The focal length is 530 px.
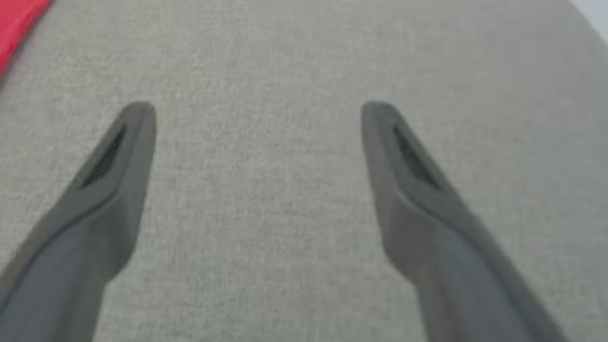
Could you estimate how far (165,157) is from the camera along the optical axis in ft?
0.855

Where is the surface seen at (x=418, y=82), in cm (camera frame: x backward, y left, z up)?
(-31.9, -6.8, 5.4)

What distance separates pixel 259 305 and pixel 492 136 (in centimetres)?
16.0

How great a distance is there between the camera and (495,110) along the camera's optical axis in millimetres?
314

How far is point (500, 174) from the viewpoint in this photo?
0.930 ft

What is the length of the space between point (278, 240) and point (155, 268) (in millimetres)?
55

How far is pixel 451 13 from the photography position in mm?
373

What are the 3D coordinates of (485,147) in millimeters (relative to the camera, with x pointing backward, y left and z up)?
(-293, -97, 13)

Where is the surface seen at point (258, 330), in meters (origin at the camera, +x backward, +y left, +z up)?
(-0.222, 0.019, -0.063)

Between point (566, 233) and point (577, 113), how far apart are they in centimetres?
9.2

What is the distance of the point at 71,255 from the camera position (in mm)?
74

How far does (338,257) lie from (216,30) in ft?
0.551

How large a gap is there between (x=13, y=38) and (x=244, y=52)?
0.465 feet

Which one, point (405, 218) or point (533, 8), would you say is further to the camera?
point (533, 8)

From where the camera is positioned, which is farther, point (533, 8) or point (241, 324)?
point (533, 8)

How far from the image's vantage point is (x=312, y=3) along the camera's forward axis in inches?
14.19

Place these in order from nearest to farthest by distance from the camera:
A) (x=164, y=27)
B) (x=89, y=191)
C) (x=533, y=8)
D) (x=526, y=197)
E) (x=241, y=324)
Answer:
(x=89, y=191) < (x=241, y=324) < (x=526, y=197) < (x=164, y=27) < (x=533, y=8)

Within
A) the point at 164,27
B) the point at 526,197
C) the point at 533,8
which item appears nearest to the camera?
the point at 526,197

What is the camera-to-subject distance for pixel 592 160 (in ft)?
0.984

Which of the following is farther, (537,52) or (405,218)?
(537,52)

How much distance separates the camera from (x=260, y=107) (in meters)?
0.290

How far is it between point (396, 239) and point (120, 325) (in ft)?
0.523

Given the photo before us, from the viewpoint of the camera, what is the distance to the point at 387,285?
0.780ft
